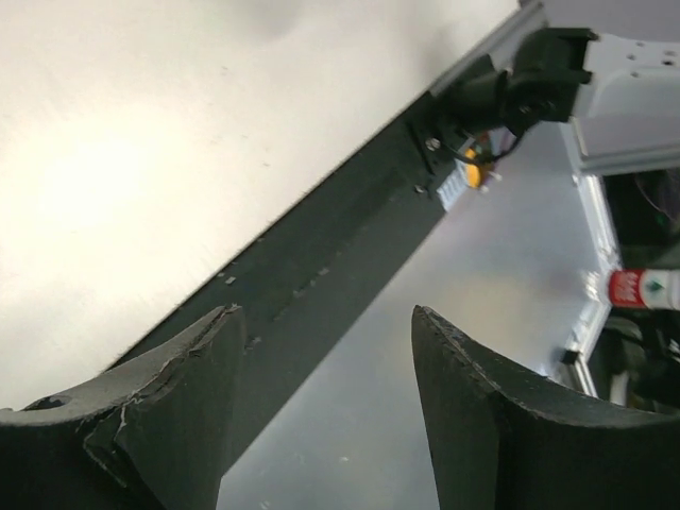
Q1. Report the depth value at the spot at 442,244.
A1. 54.6 cm

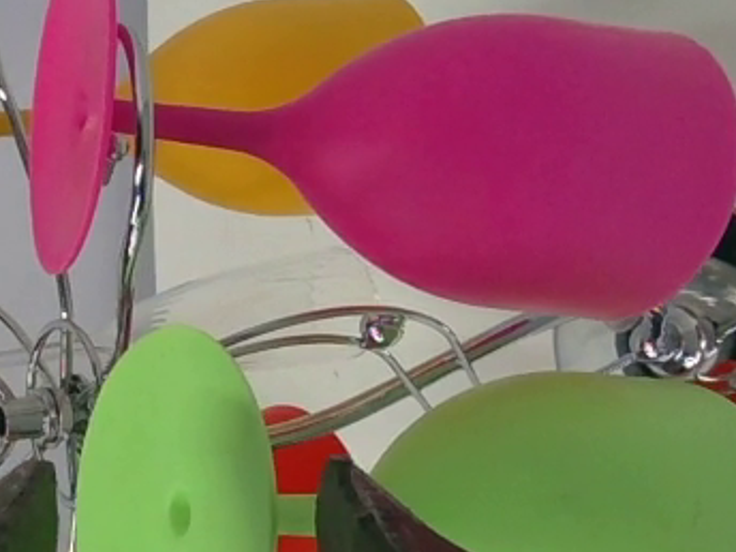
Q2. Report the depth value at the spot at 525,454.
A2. 22.3 cm

